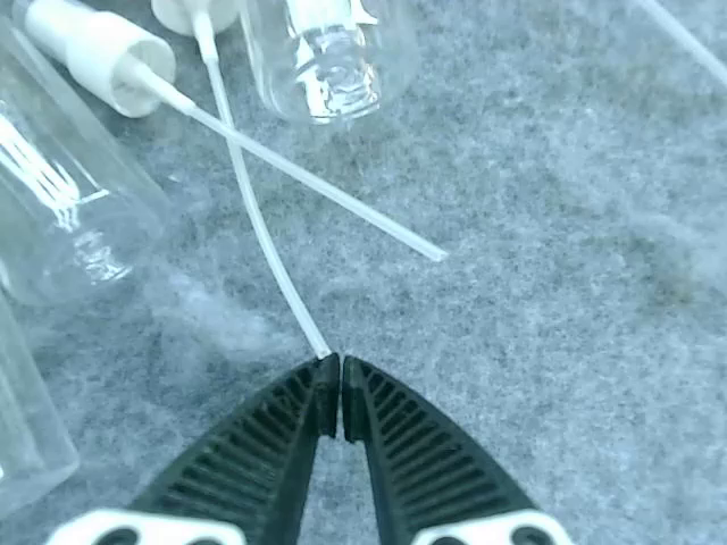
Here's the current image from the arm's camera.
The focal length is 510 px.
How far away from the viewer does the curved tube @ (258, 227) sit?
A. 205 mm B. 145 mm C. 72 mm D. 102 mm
B.
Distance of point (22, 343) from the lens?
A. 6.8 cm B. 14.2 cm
B.
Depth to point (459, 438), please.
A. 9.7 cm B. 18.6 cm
A.
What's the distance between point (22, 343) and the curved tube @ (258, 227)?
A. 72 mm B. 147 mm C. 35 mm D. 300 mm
A.
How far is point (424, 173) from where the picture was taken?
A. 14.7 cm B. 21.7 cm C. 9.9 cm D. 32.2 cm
A.
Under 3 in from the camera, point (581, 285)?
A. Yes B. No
B.
